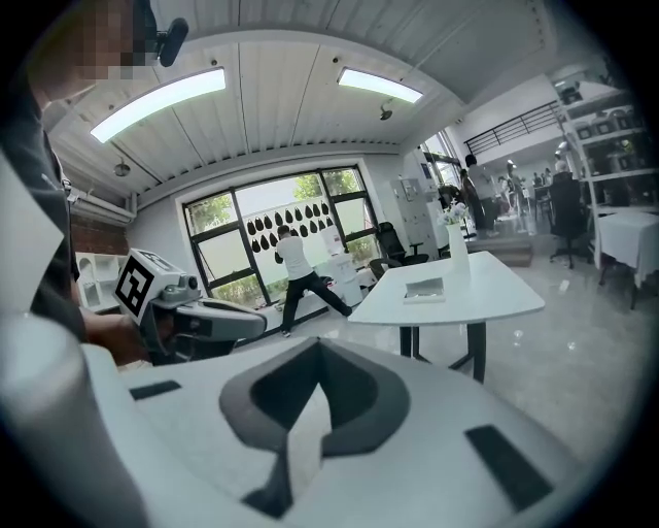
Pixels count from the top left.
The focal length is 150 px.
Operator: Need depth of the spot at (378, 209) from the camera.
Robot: 3.06 metres
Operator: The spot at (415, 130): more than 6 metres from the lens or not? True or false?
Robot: false
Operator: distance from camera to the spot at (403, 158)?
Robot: 3.26 metres
